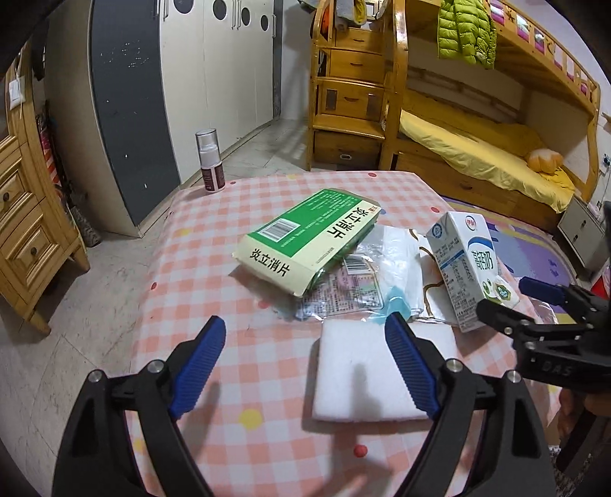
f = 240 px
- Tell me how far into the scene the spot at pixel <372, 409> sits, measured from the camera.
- About 11.2 cm.
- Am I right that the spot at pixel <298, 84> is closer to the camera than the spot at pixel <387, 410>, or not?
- no
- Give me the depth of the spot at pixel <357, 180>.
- About 36.9 cm.
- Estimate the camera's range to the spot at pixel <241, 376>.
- Roughly 15.2 cm.
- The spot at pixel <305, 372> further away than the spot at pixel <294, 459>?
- yes
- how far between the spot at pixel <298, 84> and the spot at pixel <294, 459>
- Roughly 282.4 cm in a straight line.
